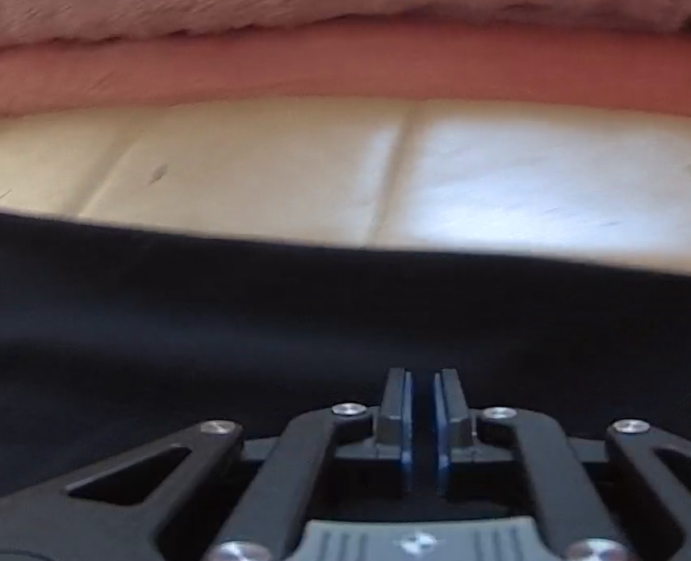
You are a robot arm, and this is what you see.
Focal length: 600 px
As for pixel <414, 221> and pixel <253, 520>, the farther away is pixel <414, 221>.
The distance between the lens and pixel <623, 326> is 0.200 m.
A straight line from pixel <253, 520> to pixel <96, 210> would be 0.318 m long.
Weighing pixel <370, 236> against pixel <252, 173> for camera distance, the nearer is pixel <370, 236>.
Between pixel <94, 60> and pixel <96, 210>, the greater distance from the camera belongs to pixel <94, 60>.
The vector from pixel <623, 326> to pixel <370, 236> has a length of 0.127 m.
